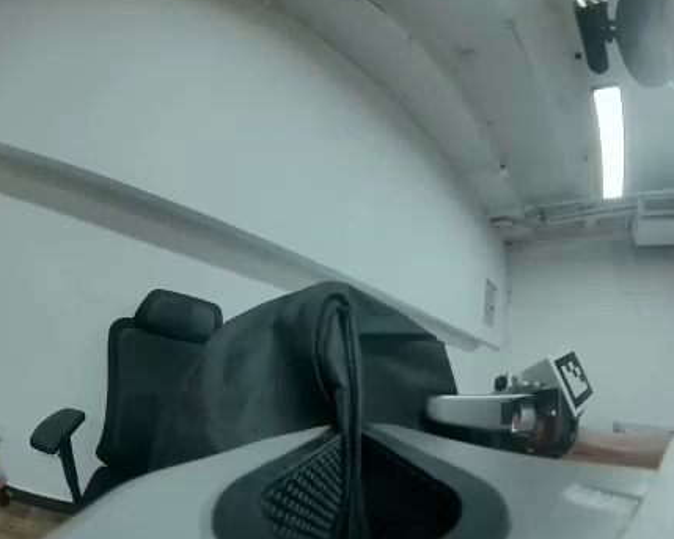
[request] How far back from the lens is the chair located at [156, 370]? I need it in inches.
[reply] 30.3
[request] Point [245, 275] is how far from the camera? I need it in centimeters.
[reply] 116.8
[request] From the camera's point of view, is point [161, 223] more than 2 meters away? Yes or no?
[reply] no
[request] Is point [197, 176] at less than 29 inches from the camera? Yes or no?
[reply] no
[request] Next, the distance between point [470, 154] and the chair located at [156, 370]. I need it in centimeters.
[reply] 300.9
